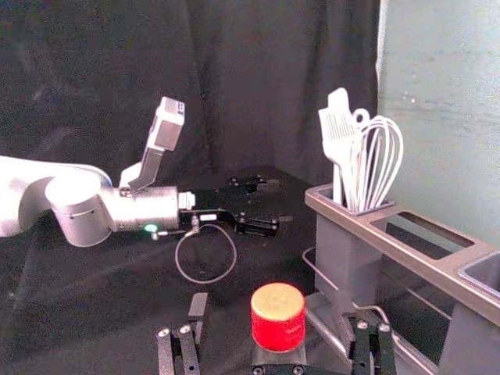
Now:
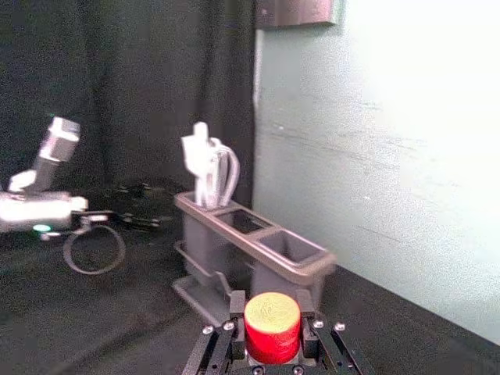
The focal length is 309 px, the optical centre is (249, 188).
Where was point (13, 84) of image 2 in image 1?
[124, 74]
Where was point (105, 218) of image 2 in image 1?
[216, 217]
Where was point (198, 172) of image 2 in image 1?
[335, 157]
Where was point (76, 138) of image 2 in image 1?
[180, 121]
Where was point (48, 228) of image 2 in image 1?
[156, 228]
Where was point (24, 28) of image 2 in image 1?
[132, 14]
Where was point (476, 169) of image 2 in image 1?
out of view
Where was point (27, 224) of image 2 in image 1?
[136, 224]
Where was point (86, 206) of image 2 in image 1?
[194, 203]
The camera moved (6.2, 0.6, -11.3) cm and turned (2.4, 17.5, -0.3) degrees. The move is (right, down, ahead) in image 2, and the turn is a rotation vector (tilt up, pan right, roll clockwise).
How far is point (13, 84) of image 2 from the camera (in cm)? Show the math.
In image 1: (124, 74)
Lens distortion: small
With the camera's turn undone = (124, 74) rotated by (-2.4, -17.5, 0.3) degrees = (-2, 67)
Disparity in y = 67 - 84 = -17 px
Pixels from centre = 67 - 188 = -121 px
Depth = (focal length * move down - pixels from centre * move ahead) / disparity = (309 * 0.6 - (-121) * (-11.3)) / (-17) = (185.4 - 1367.3) / (-17) = -1181.9 / (-17) = 69.5 cm
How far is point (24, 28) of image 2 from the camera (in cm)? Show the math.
In image 1: (132, 14)
Lens distortion: small
With the camera's turn undone = (132, 14) rotated by (-2.4, -17.5, 0.3) degrees = (12, -1)
Disparity in y = -1 - 28 = -29 px
Pixels from centre = -1 - 188 = -189 px
Depth = (focal length * move down - pixels from centre * move ahead) / disparity = (309 * 0.6 - (-189) * (-11.3)) / (-29) = (185.4 - 2135.7) / (-29) = -1950.3 / (-29) = 67.3 cm
